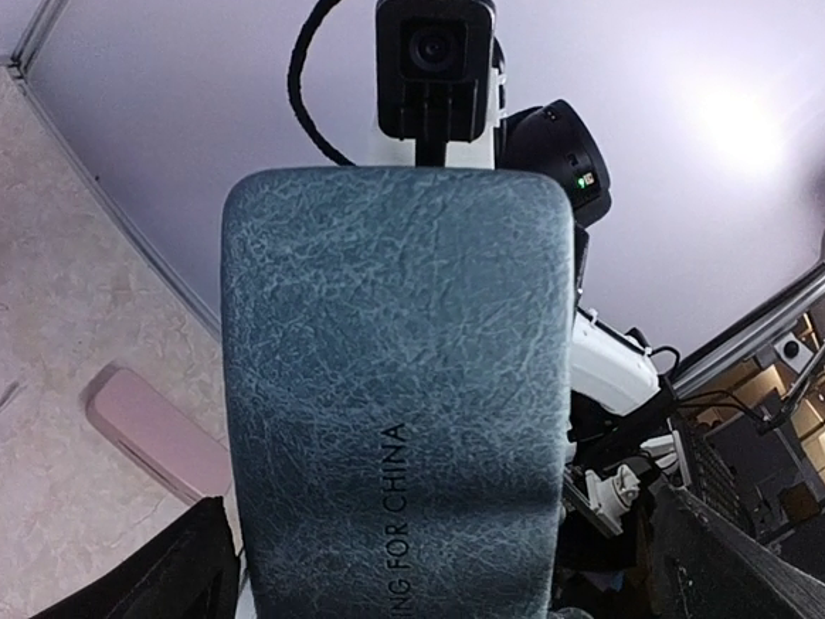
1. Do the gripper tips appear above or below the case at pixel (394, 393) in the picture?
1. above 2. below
2
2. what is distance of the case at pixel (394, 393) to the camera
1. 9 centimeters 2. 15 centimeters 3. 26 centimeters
1
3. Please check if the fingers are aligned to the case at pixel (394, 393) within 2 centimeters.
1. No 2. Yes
1
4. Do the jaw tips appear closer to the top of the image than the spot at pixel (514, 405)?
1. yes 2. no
2
